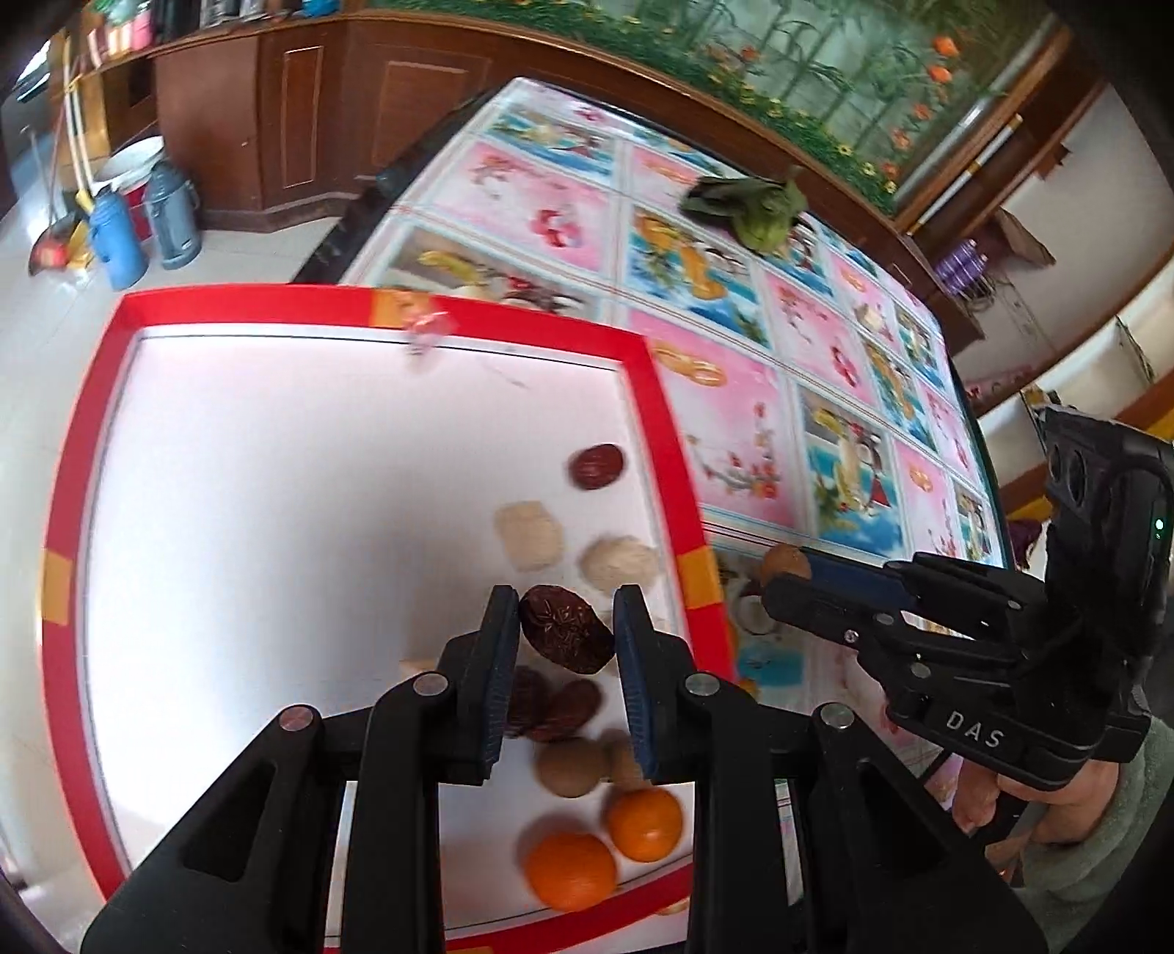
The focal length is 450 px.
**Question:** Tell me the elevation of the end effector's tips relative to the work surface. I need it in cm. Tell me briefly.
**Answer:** The tips are 4.4 centimetres up.

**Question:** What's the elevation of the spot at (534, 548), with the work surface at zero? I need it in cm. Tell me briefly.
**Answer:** Its height is 1.9 centimetres.

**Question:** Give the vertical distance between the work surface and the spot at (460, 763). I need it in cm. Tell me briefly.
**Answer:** It's 8.7 centimetres up.

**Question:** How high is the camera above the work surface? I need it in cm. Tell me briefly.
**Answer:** The camera is at 16.6 centimetres.

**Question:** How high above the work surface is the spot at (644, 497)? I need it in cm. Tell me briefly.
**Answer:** It's 0.0 centimetres up.

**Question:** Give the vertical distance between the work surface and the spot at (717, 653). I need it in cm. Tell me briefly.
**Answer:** It's 1.9 centimetres up.

